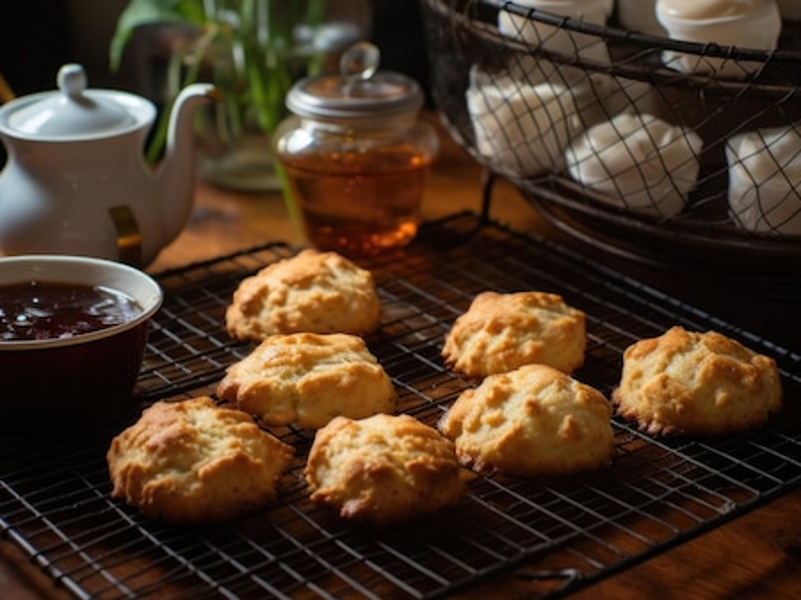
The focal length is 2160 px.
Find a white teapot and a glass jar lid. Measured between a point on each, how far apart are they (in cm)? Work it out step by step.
White teapot: pixel (77, 171), depth: about 107.0 cm
Glass jar lid: pixel (356, 89), depth: about 111.2 cm
Offset in the image plane: about 14.4 cm
Depth offset = 111.2 - 107.0 = 4.2 cm
Straight-line distance = sqrt(offset in the image plane^2 + depth offset^2) = sqrt(14.4^2 + 4.2^2) = 15.0 cm
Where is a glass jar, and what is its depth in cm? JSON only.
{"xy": [356, 155], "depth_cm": 111.9}
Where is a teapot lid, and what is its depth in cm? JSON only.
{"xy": [75, 111], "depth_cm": 107.3}
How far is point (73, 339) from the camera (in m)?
0.923
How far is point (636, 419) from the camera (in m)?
0.944
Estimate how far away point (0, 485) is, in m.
0.896
